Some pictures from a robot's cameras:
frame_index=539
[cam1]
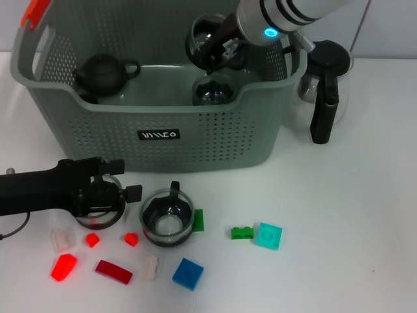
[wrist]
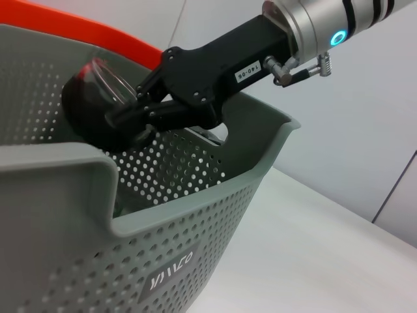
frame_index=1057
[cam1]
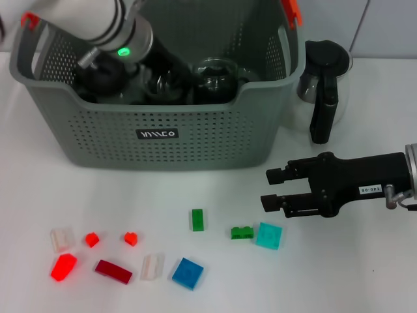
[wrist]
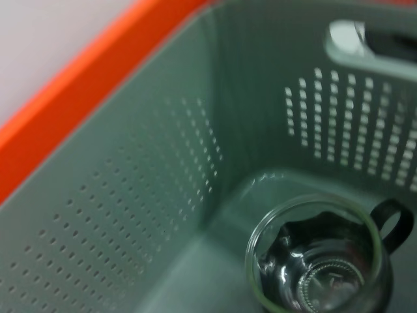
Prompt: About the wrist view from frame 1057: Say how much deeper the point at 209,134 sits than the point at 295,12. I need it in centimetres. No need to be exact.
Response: ~6 centimetres

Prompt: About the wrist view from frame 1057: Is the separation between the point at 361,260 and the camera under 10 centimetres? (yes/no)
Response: No

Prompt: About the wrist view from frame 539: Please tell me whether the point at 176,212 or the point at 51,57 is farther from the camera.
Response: The point at 51,57

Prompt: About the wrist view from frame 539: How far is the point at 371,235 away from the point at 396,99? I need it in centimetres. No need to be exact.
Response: ~29 centimetres

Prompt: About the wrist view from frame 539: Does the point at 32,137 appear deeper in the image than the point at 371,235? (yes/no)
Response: No

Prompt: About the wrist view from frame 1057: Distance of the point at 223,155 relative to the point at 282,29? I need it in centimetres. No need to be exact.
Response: ~11 centimetres

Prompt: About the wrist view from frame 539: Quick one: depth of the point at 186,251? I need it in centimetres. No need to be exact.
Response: ~25 centimetres

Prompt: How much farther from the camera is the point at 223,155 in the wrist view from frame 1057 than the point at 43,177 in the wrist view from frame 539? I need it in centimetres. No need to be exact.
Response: 20 centimetres

